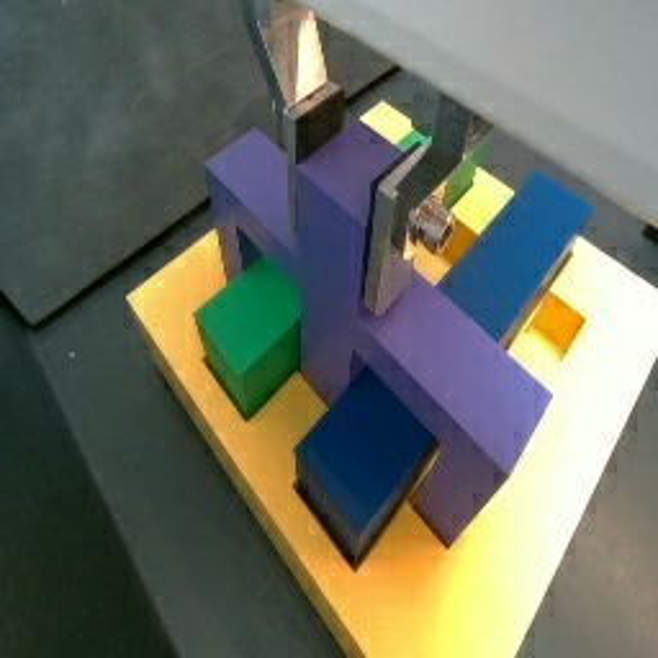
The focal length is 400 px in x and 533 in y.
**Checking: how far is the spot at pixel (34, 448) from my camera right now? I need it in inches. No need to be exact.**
Around 8 inches

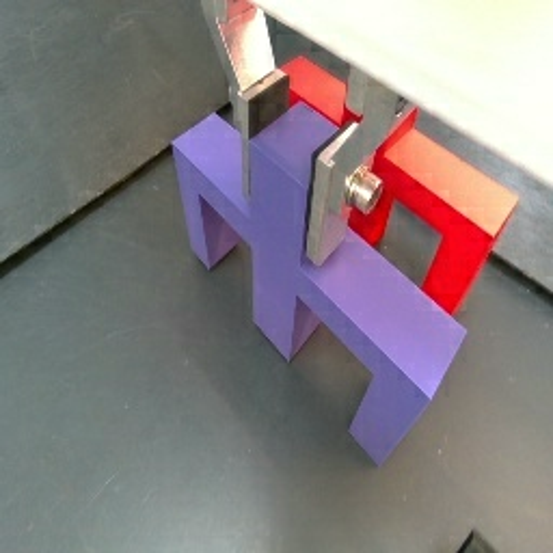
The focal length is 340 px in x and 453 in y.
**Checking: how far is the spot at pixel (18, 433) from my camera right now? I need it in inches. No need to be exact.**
Around 7 inches

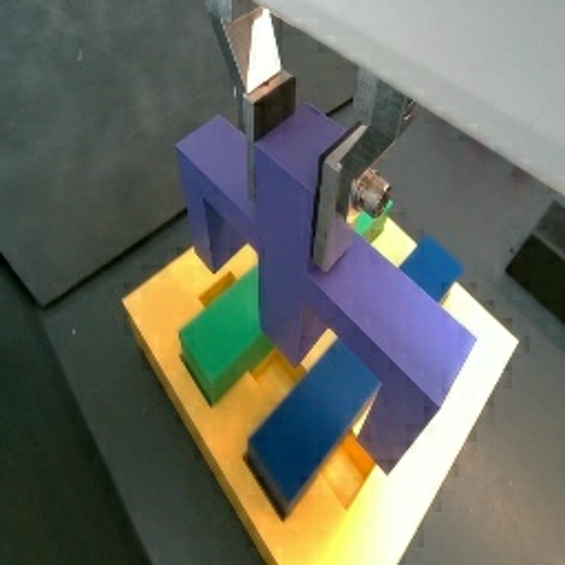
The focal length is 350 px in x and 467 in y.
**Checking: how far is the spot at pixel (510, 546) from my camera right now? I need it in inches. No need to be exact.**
Around 10 inches

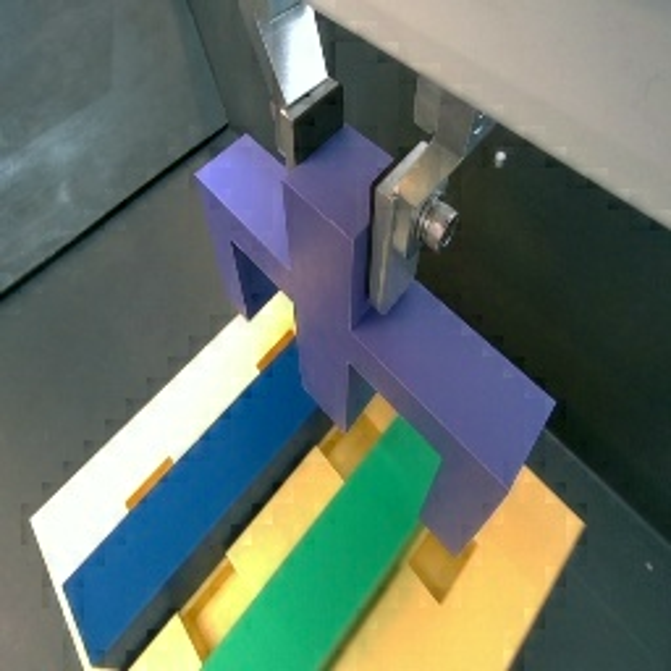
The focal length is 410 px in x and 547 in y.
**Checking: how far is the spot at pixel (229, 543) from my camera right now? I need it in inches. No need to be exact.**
Around 9 inches

